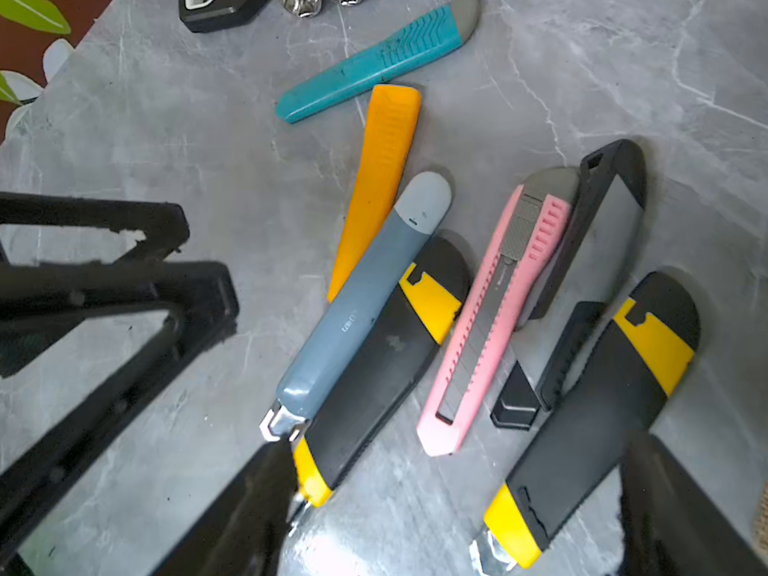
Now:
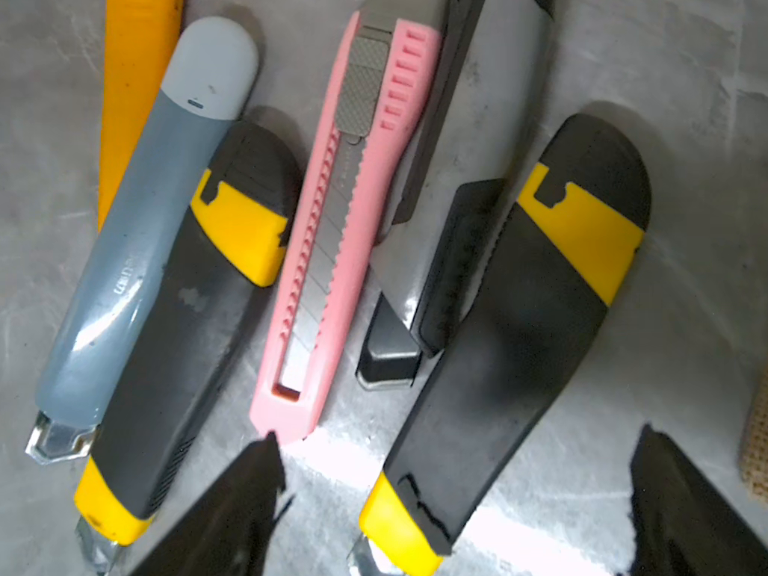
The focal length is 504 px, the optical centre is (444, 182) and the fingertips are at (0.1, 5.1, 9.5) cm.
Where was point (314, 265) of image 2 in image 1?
[473, 336]
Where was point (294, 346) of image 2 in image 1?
[452, 388]
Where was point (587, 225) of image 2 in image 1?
[659, 342]
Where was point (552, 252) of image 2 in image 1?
[634, 355]
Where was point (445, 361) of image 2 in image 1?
[555, 415]
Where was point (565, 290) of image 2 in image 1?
[640, 381]
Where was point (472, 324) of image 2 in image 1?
[576, 394]
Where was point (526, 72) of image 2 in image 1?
[626, 240]
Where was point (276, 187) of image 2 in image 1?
[457, 282]
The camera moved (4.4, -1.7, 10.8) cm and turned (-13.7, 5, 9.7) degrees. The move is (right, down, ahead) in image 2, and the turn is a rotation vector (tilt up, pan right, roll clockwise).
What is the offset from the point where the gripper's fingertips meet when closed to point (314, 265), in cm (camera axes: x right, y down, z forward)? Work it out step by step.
In image 1: (473, 336)
Lens distortion: small
With the camera's turn undone = (473, 336) rotated by (13.7, -5, -9.7) degrees = (443, 208)
Parallax in x = 443 - 314 = 129 px
Pixels from centre = 443 - 444 = -1 px
Depth = (focal length · move right - pixels from centre · move ahead) / parallax = (504 · 4.4 - (-1) · 10.8) / 129 = (2217.6 - (-10.8)) / 129 = 2228.4 / 129 = 17.3 cm
Right of the camera ≈ -4.5 cm
Down from the camera ≈ 2.7 cm
Offset = (right, down, depth) - fingertips = (-4.5, 2.7, 17.3) - (0.1, 5.1, 9.5) = (-4.6, -2.4, 7.8) cm
Between the fingers? no
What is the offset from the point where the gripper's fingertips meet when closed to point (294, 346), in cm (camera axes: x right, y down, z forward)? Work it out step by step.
In image 1: (452, 388)
Lens distortion: small
With the camera's turn undone = (452, 388) rotated by (13.7, -5, -9.7) degrees = (431, 258)
Parallax in x = 431 - 294 = 137 px
Pixels from centre = 431 - 444 = -13 px
Depth = (focal length · move right - pixels from centre · move ahead) / parallax = (504 · 4.4 - (-13) · 10.8) / 137 = (2217.6 - (-140.4)) / 137 = 2358 / 137 = 17.2 cm
Right of the camera ≈ -5.1 cm
Down from the camera ≈ 5.2 cm
Offset = (right, down, depth) - fingertips = (-5.1, 5.2, 17.2) - (0.1, 5.1, 9.5) = (-5.2, 0.1, 7.7) cm
Between the fingers? no
